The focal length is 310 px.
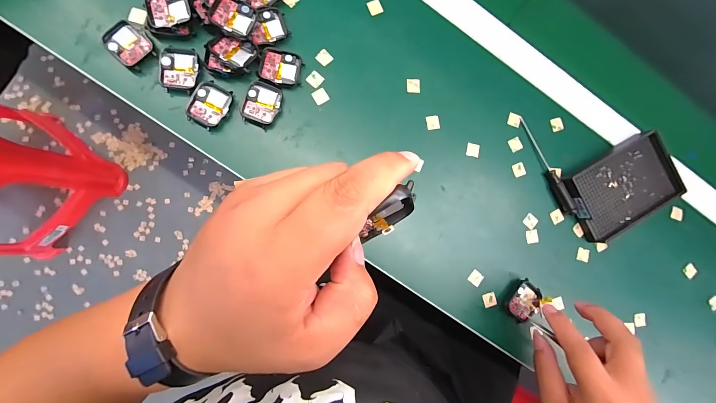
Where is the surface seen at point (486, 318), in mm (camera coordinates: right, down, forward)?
(152, 138, 363)

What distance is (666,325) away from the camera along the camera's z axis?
40.7 centimetres

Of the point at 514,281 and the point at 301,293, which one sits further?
the point at 514,281

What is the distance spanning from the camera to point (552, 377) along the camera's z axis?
29.5 centimetres

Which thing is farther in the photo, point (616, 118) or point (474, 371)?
point (474, 371)

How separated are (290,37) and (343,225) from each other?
0.303 metres

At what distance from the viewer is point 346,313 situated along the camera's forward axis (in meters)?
0.139

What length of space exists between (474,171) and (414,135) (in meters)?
0.085

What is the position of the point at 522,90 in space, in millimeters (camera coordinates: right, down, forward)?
(205, -138, 382)

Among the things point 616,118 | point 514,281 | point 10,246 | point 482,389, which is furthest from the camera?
point 10,246

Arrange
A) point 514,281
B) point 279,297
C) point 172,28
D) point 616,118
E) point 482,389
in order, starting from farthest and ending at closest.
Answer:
1. point 482,389
2. point 616,118
3. point 514,281
4. point 172,28
5. point 279,297

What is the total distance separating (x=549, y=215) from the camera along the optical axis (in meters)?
0.381

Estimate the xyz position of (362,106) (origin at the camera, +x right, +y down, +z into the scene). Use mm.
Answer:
(5, -111, 358)

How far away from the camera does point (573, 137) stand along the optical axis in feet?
1.287

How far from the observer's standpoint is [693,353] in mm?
410

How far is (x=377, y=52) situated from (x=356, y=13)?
52 millimetres

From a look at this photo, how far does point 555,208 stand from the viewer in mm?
381

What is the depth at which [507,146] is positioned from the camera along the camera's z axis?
379mm

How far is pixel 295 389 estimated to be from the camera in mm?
238

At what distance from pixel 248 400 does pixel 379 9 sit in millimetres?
415

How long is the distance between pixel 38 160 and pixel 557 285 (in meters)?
1.067

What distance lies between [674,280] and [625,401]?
0.263 m

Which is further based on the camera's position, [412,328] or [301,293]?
[412,328]
